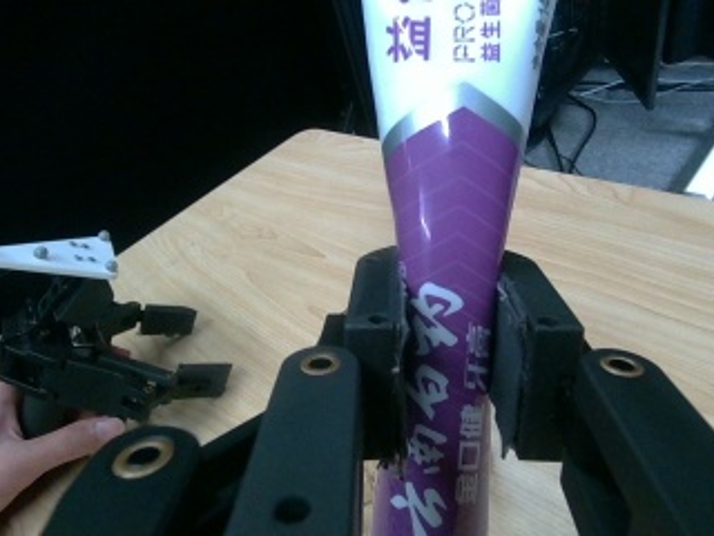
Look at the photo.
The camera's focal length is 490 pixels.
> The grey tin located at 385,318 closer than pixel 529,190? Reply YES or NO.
can't see any grey tin
> Do you see a tube anywhere? Reply YES or NO.
YES
> Give me the depth of pixel 262,400.
349 mm
